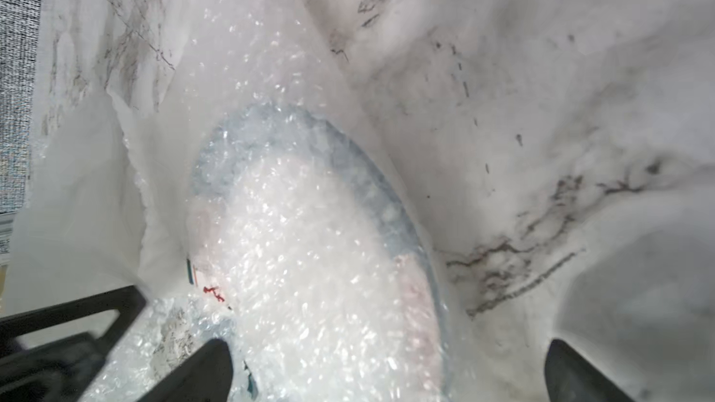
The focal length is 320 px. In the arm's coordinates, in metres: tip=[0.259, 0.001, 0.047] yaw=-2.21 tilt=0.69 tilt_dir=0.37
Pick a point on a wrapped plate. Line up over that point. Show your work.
Wrapped plate: at (317, 272)
Where the gripper would land: (439, 316)
Offset right in the picture ~ -0.056 m
Offset up in the picture ~ 0.006 m
Picture right, in the arm's axes = (cos(yaw), sin(yaw)) = (cos(-2.21), sin(-2.21)) = (-0.597, -0.803)
Picture up, in the arm's axes = (-sin(yaw), cos(yaw)) = (0.803, -0.597)
Move = offset right * picture right + offset up * picture up = -0.056 * (-0.597, -0.803) + 0.006 * (0.803, -0.597) = (0.038, 0.041) m
New position = tip + move = (0.259, 0.001) + (0.038, 0.041) = (0.297, 0.042) m
Distance to move = sqrt(0.038**2 + 0.041**2) = 0.056 m
Lined up to begin with (within 0.02 m)? 0.056 >= 0.02, so no
